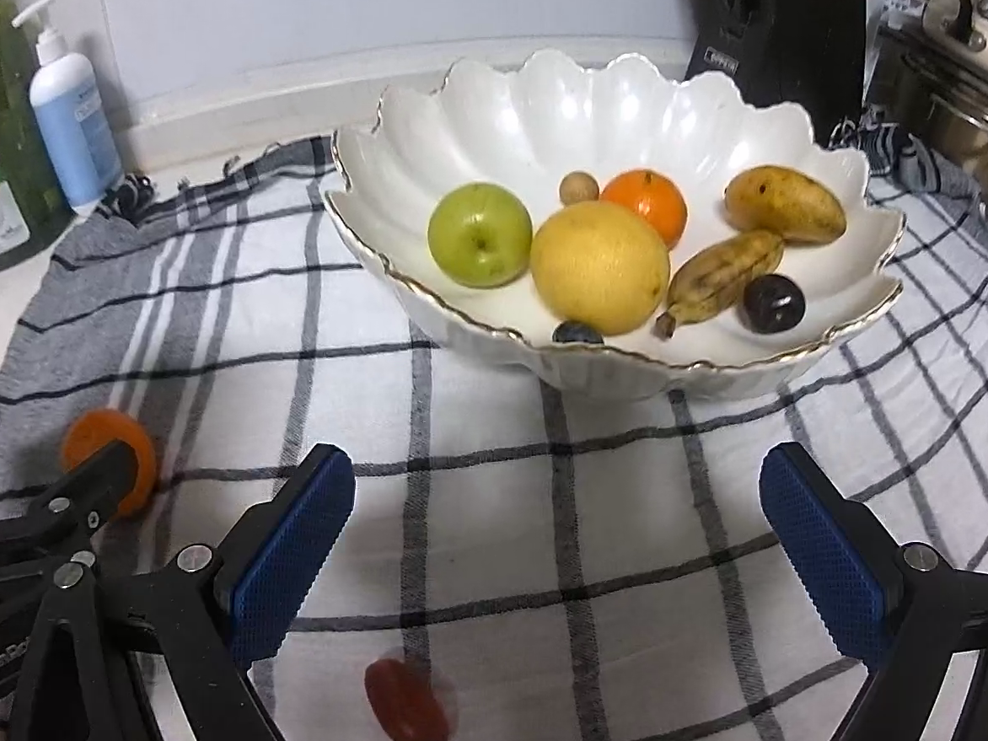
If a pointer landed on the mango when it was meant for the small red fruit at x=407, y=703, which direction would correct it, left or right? left
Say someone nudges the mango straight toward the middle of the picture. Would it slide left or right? left
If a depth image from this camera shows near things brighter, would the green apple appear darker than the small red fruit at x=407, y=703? yes
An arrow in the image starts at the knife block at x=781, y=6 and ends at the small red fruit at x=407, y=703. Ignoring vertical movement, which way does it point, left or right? left
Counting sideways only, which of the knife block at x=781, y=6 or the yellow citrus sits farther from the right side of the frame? the yellow citrus
